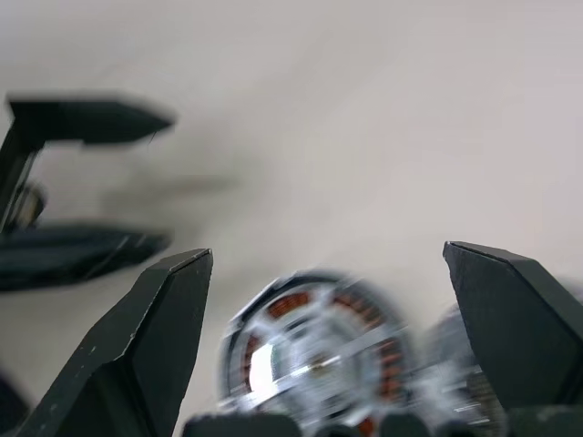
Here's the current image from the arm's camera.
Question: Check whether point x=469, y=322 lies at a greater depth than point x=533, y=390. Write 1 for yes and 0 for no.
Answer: 1

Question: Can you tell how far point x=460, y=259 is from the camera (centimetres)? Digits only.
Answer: 9.7

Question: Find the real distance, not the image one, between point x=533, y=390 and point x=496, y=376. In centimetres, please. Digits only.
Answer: 1.1

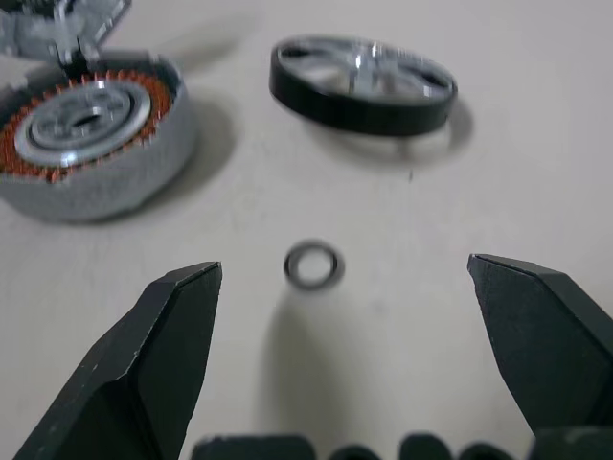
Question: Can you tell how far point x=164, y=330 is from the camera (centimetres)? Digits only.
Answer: 6.6

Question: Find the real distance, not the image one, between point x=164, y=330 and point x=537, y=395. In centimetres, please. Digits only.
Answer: 7.3

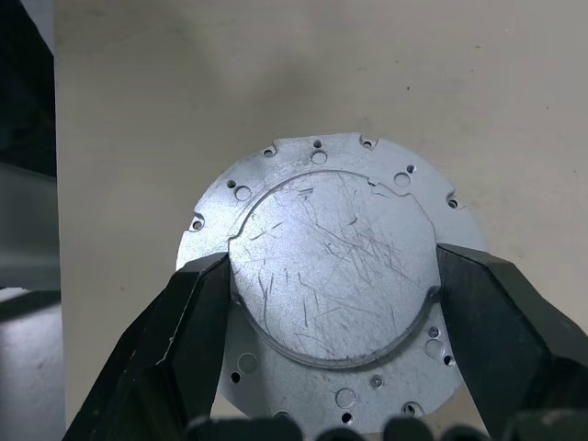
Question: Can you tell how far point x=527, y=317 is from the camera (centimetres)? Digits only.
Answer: 6.3

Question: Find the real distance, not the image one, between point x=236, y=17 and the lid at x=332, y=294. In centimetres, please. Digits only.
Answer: 14.6

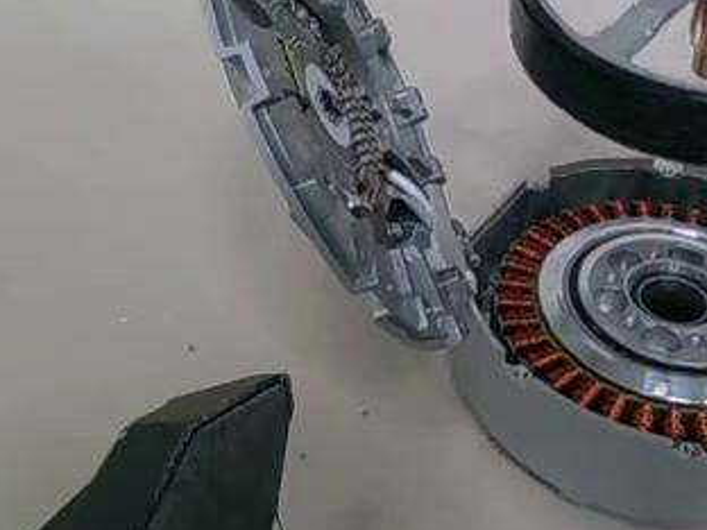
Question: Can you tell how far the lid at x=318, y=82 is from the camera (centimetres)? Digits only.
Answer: 12.5

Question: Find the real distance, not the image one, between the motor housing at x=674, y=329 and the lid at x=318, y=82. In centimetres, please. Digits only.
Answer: 7.3

